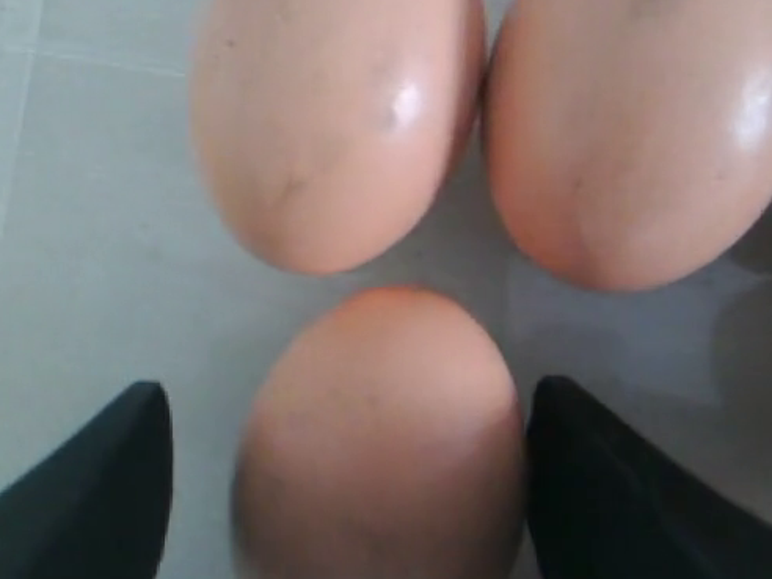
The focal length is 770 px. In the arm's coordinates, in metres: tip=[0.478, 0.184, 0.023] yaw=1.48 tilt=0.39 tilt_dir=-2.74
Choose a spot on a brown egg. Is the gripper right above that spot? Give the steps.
Brown egg: at (380, 482)
Spot straight below the gripper: (354, 434)
Error right in the image ~ 0.007 m
Error up in the image ~ 0.001 m
Image right, in the arm's axes = (cos(yaw), sin(yaw)) = (cos(1.48), sin(1.48)) = (0.091, 0.996)
Image up, in the arm's axes = (-sin(yaw), cos(yaw)) = (-0.996, 0.091)
Move = error right * image right + error up * image up = 0.007 * (0.091, 0.996) + 0.001 * (-0.996, 0.091) = (0.000, 0.007) m
Target = tip + move = (0.478, 0.184) + (0.000, 0.007) = (0.478, 0.191) m
Length of the move = sqrt(0.000**2 + 0.007**2) = 0.007 m
Lined up (within 0.02 m)? 0.007 < 0.02, so yes
